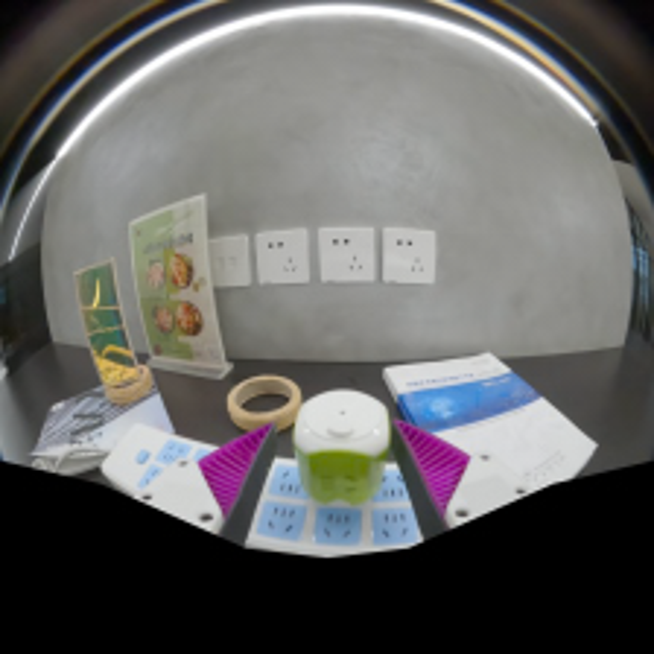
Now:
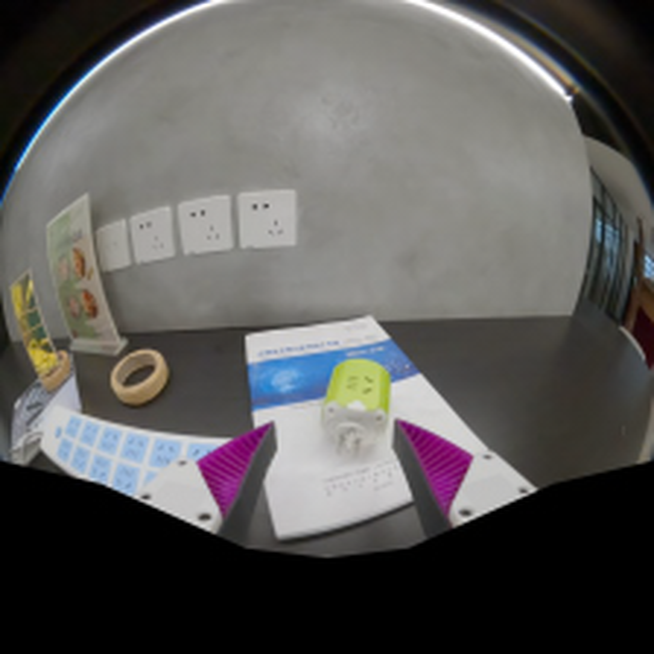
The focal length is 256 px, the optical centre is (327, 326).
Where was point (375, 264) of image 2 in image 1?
[494, 304]
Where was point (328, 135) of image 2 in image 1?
[458, 183]
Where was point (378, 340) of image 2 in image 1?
[502, 372]
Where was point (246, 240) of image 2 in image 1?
[389, 275]
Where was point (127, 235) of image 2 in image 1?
[249, 251]
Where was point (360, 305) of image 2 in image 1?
[479, 343]
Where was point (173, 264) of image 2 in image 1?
[305, 290]
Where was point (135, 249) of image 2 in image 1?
[259, 269]
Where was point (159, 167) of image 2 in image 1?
[293, 187]
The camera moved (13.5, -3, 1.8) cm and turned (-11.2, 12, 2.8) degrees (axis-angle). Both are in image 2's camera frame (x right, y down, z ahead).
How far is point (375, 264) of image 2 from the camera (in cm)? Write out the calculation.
Match in image 1: (494, 304)
Lens distortion: too large to triangulate
Estimated depth ≈ 41.9 cm
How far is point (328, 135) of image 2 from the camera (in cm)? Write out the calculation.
Match in image 1: (458, 183)
Lens distortion: too large to triangulate
Estimated depth ≈ 30.2 cm
